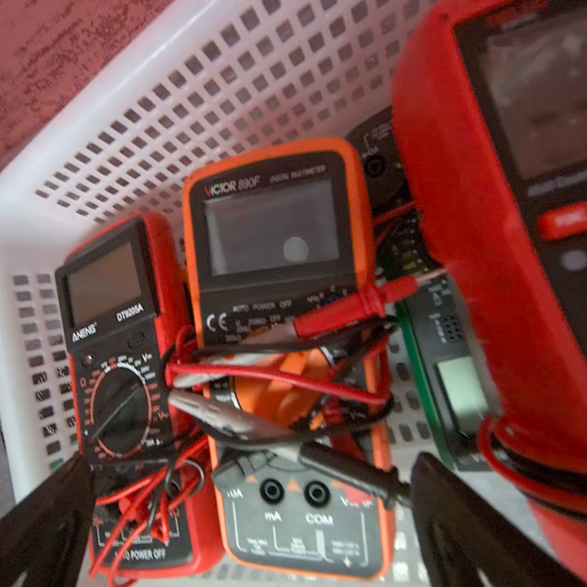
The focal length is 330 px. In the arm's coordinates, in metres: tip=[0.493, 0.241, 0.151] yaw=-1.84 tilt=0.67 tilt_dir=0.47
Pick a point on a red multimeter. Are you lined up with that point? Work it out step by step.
Red multimeter: pixel (557, 102)
Spot straight below the gripper: (283, 440)
Offset right in the image ≈ 0.075 m
Offset up in the image ≈ 0.095 m
Image right, in the arm's axes = (cos(yaw), sin(yaw)) = (cos(-1.84), sin(-1.84)) = (-0.266, -0.964)
Image up, in the arm's axes = (-sin(yaw), cos(yaw)) = (0.964, -0.266)
Move = offset right × image right + offset up × image up = 0.075 × (-0.266, -0.964) + 0.095 × (0.964, -0.266) = (0.072, -0.098) m
Goal = tip + move = (0.493, 0.241) + (0.072, -0.098) = (0.565, 0.143) m
Length of the move = √(0.072² + (-0.098)²) = 0.122 m
Lined up (within 0.02 m)? 0.122 ≥ 0.02, so no
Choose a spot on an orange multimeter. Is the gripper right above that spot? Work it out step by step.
Orange multimeter: pixel (276, 206)
Spot straight below the gripper: (283, 440)
Offset right in the image ≈ -0.010 m
Offset up in the image ≈ 0.082 m
Image right, in the arm's axes = (cos(yaw), sin(yaw)) = (cos(-1.84), sin(-1.84)) = (-0.266, -0.964)
Image up, in the arm's axes = (-sin(yaw), cos(yaw)) = (0.964, -0.266)
Move = offset right × image right + offset up × image up = -0.010 × (-0.266, -0.964) + 0.082 × (0.964, -0.266) = (0.082, -0.012) m
Goal = tip + move = (0.493, 0.241) + (0.082, -0.012) = (0.575, 0.229) m
Length of the move = √(0.082² + (-0.012)²) = 0.083 m
Lined up (within 0.02 m)? 0.083 ≥ 0.02, so no
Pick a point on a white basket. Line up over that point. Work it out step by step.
White basket: pixel (234, 76)
Spot straight below the gripper: (283, 440)
Offset right in the image ≈ -0.038 m
Offset up in the image ≈ 0.147 m
Image right, in the arm's axes = (cos(yaw), sin(yaw)) = (cos(-1.84), sin(-1.84)) = (-0.266, -0.964)
Image up, in the arm's axes = (-sin(yaw), cos(yaw)) = (0.964, -0.266)
Move = offset right × image right + offset up × image up = -0.038 × (-0.266, -0.964) + 0.147 × (0.964, -0.266) = (0.152, -0.002) m
Goal = tip + move = (0.493, 0.241) + (0.152, -0.002) = (0.645, 0.239) m
Length of the move = √(0.152² + (-0.002)²) = 0.152 m
Lined up before moving (within 0.02 m)? 0.152 ≥ 0.02, so no
